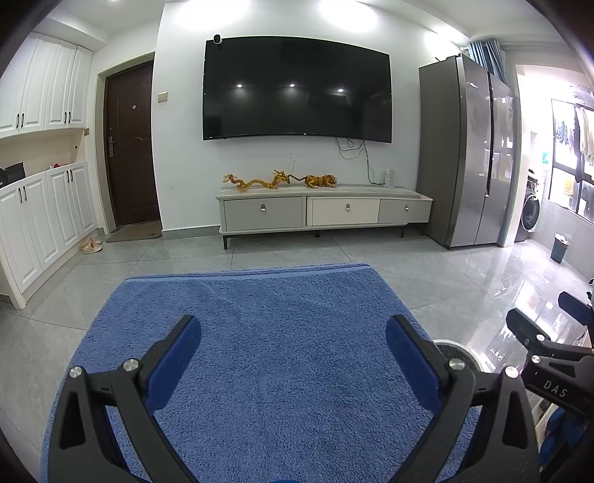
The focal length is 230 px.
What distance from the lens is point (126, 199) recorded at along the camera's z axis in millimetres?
2088

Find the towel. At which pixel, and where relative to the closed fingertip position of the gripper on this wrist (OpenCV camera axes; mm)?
(282, 364), offset (-14, 119, 150)

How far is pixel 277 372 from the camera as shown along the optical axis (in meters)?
0.27

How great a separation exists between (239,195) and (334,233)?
88.1 centimetres

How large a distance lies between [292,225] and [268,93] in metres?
1.04

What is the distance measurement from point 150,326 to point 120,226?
8.726 feet

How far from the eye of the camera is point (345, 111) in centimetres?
154.8

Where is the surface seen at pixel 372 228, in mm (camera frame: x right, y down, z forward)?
(747, -213, 2043)

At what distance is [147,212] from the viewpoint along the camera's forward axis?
2.20m

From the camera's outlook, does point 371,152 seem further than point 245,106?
Yes

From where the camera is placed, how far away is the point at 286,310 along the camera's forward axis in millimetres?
382

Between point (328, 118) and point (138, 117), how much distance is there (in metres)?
2.02

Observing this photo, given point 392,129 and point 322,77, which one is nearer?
point 322,77

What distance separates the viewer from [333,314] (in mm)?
373

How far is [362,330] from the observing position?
13.24 inches

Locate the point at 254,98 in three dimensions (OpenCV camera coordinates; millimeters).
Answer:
(-293, -1135, 1407)

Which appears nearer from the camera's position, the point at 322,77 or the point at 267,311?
the point at 267,311

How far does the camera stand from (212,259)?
153.3cm
